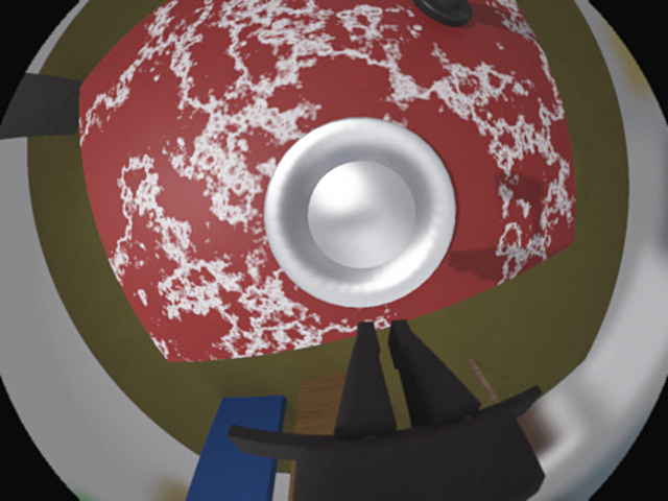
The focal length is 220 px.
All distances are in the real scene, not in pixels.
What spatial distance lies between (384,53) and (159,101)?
307 mm

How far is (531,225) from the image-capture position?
0.837 ft

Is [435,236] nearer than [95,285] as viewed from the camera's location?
Yes

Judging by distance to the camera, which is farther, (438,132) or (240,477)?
(240,477)

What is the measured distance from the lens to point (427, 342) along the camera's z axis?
1.491 meters

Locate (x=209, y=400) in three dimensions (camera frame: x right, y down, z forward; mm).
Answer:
(-1379, 1656, 1783)

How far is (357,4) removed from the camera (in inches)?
6.19

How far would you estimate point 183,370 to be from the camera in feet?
5.332

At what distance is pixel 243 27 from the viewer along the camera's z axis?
0.165m

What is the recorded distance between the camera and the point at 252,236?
0.257 m

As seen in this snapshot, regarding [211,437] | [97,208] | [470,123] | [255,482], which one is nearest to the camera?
[470,123]

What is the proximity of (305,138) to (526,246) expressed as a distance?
366 mm

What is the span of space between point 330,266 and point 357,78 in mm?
227

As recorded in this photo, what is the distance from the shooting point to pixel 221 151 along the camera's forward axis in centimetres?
22.3

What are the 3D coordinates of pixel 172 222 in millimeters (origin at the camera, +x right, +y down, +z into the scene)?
(-223, -38, 248)

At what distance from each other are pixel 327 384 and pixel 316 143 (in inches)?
66.90

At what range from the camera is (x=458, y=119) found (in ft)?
0.694
